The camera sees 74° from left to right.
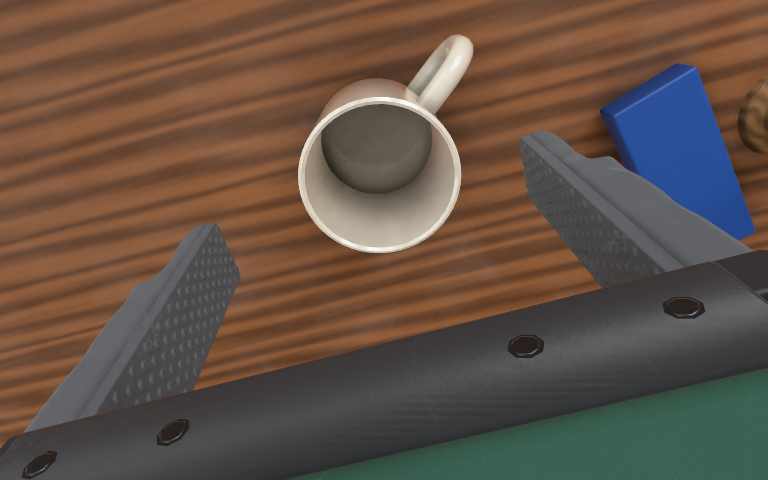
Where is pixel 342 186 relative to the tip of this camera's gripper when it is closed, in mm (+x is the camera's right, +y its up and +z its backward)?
(-21, 21, -122)

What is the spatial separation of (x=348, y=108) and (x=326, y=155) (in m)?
0.085

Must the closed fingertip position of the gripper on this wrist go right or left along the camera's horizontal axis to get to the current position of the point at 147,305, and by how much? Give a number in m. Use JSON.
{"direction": "left", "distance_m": 0.059}

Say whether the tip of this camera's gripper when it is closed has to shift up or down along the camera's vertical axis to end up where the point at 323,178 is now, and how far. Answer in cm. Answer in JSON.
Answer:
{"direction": "up", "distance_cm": 2.4}

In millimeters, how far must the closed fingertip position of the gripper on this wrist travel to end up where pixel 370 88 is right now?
90

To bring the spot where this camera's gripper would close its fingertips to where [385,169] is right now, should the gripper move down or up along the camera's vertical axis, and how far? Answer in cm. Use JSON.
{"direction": "up", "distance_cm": 3.2}

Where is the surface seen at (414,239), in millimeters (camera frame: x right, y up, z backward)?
(15, 0, -252)

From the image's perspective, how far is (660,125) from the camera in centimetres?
29.0

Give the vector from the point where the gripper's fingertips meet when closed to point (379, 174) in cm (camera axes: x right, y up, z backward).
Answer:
(0.1, 2.9, -12.7)

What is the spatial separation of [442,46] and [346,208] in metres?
0.098

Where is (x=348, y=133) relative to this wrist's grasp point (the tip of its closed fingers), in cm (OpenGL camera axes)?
(-1.7, 5.2, -11.5)

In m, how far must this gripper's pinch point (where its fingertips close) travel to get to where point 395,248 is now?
0.070

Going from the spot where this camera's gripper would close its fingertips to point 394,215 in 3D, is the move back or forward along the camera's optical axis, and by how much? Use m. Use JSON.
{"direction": "forward", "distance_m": 0.100}

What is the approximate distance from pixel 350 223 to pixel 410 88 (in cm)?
8.1

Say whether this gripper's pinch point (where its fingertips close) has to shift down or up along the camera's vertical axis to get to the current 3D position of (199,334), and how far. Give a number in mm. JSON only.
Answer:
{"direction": "down", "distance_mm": 39}

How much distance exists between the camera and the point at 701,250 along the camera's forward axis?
0.092m

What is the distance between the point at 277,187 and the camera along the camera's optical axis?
320 millimetres

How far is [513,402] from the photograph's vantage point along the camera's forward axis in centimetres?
6.0

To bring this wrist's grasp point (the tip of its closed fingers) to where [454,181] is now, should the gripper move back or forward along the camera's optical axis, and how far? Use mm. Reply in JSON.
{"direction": "forward", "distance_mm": 54}

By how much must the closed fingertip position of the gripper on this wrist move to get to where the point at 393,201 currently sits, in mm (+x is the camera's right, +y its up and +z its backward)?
(10, 12, -118)
